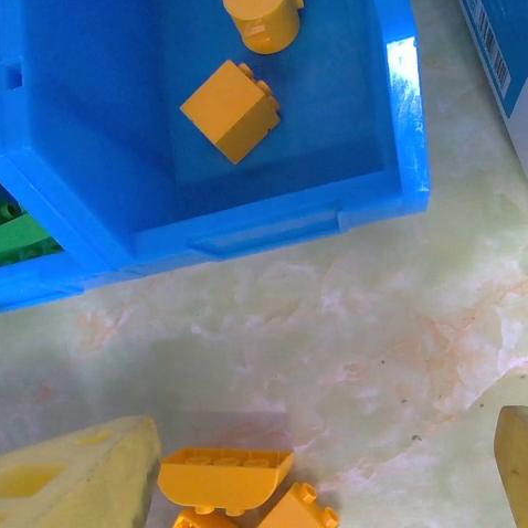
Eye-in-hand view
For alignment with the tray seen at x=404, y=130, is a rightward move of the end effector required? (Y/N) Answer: Y
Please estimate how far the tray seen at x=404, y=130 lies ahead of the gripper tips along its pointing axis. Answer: 0.096 m
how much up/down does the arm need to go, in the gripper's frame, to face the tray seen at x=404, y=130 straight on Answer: up 0.050 m
